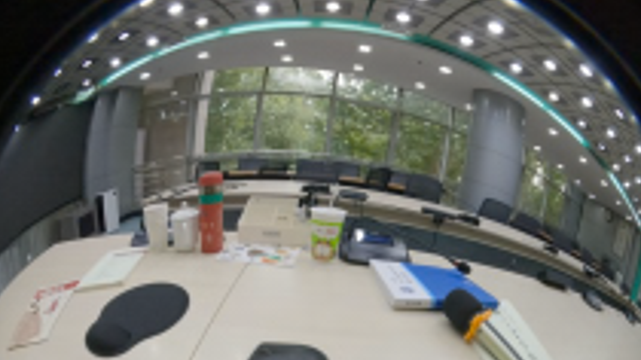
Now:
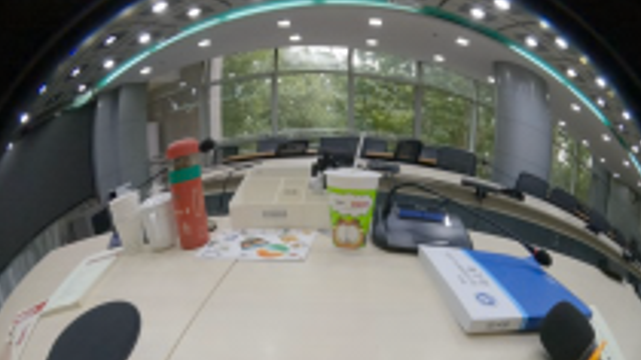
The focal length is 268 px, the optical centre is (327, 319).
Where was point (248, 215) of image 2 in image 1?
[252, 232]
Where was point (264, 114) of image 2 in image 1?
[244, 129]
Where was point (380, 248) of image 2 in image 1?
[343, 261]
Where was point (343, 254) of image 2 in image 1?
[319, 264]
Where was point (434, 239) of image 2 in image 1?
[383, 256]
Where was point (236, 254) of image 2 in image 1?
[246, 259]
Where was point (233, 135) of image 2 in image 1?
[216, 150]
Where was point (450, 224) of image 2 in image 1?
[396, 246]
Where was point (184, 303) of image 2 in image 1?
[218, 286]
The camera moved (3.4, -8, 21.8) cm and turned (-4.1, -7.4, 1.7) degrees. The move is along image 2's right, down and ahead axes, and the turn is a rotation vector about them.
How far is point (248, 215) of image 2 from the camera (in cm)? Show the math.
Same point in image 1: (252, 232)
Lens distortion: too large to triangulate
Estimated depth ≈ 52.4 cm
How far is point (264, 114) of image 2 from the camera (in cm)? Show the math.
Same point in image 1: (244, 129)
Lens distortion: too large to triangulate
Estimated depth ≈ 378.5 cm
